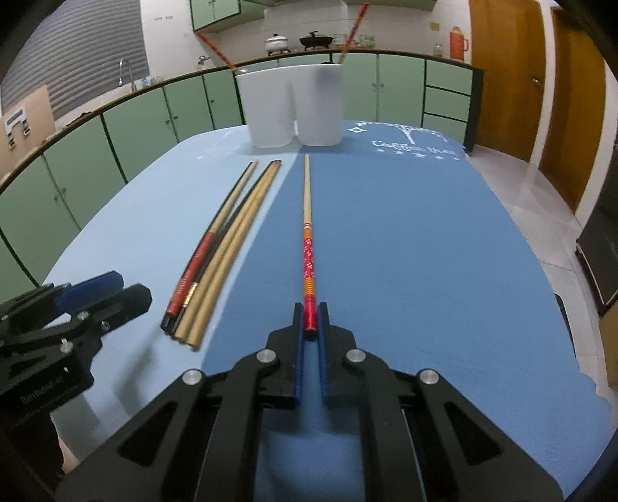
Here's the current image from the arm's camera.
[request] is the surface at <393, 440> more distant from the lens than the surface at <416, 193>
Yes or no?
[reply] No
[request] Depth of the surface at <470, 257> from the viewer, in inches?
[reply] 5.9 inches
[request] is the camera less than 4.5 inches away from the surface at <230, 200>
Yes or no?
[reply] No
